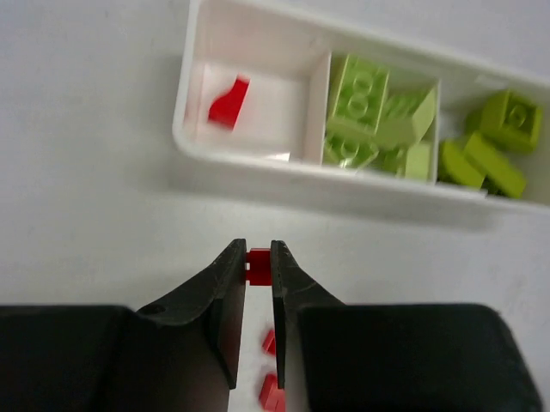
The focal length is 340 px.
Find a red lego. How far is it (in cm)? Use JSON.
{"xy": [259, 266], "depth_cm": 14.7}
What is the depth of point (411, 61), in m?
0.225
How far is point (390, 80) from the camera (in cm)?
24.6
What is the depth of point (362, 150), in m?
0.238
